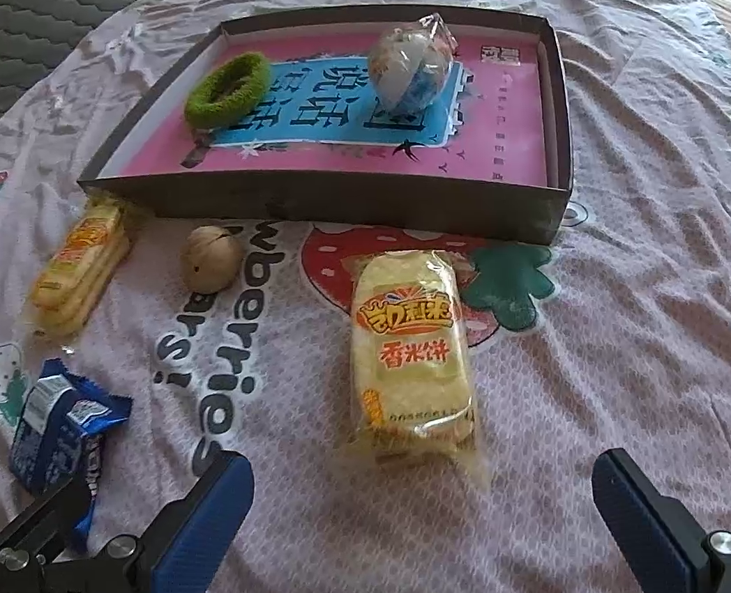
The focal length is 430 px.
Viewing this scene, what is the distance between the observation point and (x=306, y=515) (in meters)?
0.129

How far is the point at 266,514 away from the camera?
0.130m

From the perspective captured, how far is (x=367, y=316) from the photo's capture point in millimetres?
147

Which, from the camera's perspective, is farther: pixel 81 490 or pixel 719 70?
pixel 719 70

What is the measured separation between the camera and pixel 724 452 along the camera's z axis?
0.115 metres

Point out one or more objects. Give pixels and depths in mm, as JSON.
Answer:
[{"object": "yellow cracker pack", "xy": [412, 357], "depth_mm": 134}, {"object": "tray", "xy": [326, 204], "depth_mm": 208}]

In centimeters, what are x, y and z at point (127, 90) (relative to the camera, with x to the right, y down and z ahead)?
(-25.1, -21.4, 35.5)

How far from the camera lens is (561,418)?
0.453ft

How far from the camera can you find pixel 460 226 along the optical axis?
0.196 metres

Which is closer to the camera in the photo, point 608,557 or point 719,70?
point 608,557

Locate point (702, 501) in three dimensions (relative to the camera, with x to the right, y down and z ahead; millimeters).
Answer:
(121, 74, 106)

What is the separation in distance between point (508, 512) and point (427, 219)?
134 millimetres

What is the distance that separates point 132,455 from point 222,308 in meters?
0.080

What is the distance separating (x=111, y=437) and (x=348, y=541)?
0.377ft

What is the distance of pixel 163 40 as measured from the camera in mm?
410

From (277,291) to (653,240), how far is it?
0.187 m

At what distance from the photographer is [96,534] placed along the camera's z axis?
13.3cm
